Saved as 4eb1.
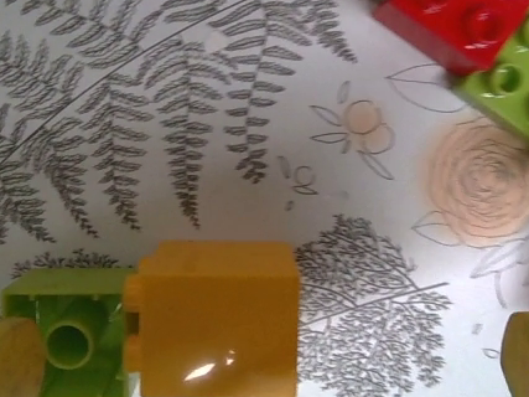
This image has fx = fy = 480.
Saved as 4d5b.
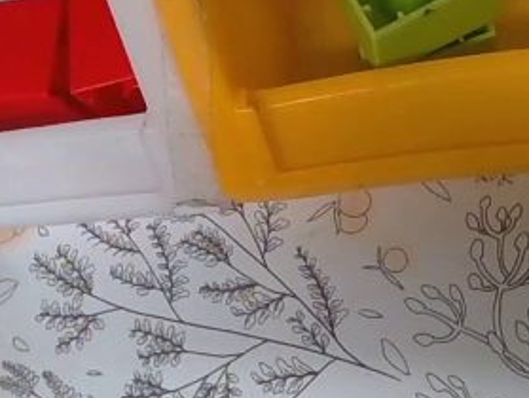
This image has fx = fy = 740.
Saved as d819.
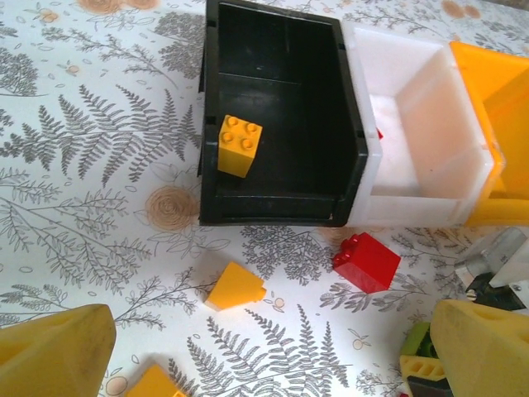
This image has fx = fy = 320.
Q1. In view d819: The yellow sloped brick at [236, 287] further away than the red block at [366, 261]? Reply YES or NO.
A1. NO.

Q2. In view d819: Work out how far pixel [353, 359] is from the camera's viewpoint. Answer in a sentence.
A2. The estimated depth of pixel [353, 359] from the camera is 25.7 cm.

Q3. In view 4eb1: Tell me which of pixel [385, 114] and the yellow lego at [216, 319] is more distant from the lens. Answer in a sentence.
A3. Checking pixel [385, 114] against the yellow lego at [216, 319], the farther from the camera turns out to be pixel [385, 114].

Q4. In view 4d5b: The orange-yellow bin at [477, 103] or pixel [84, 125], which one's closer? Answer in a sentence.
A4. When pixel [84, 125] and the orange-yellow bin at [477, 103] are compared by distance to the camera, the closer is the orange-yellow bin at [477, 103].

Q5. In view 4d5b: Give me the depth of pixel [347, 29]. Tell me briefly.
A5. In camera coordinates, pixel [347, 29] has a depth of 21.4 cm.

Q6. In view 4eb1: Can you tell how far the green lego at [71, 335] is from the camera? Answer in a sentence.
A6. Along the camera's viewing axis, the green lego at [71, 335] is 13.4 cm out.

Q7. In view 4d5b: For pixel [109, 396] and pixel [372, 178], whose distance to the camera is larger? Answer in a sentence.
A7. As for pixel [109, 396] and pixel [372, 178], the farther away is pixel [109, 396].

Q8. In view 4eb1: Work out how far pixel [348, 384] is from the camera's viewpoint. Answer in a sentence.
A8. Seen from the camera, pixel [348, 384] lies at a depth of 15.6 cm.

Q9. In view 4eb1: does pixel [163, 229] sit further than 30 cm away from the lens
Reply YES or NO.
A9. NO.

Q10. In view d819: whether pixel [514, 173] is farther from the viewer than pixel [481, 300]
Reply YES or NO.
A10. YES.

